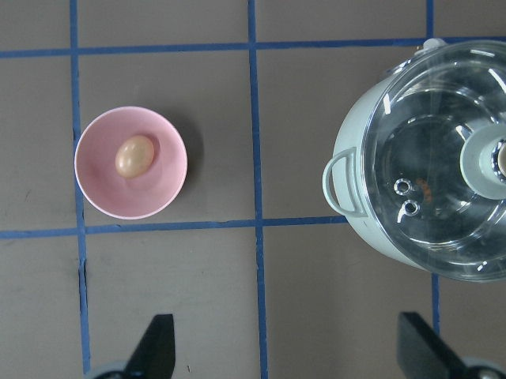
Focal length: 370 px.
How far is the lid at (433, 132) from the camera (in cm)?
37.2
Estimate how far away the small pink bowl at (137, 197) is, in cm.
47.8
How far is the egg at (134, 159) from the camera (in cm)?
49.6
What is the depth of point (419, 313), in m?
0.505
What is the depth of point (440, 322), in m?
0.505
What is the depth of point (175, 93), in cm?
49.8
